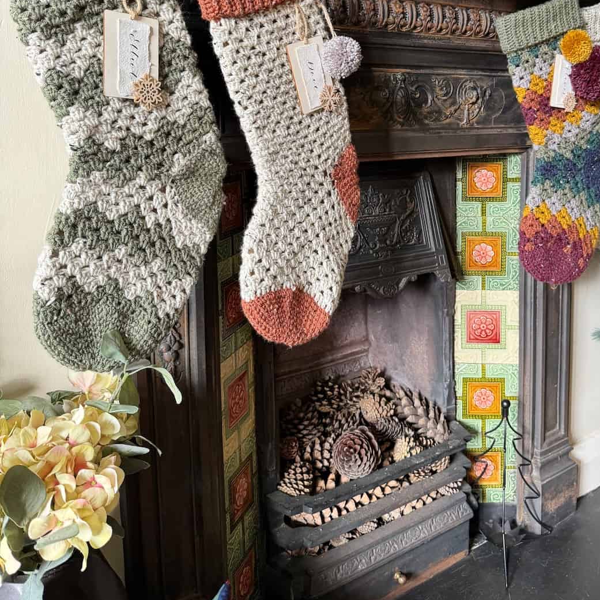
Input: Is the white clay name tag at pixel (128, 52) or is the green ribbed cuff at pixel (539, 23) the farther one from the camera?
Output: The green ribbed cuff.
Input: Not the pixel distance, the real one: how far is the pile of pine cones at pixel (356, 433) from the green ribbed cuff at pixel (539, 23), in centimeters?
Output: Estimated: 83.1 centimeters.
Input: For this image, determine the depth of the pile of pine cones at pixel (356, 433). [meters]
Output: Roughly 1.670 meters.
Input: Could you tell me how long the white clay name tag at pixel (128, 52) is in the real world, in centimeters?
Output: That's around 10.4 centimeters.
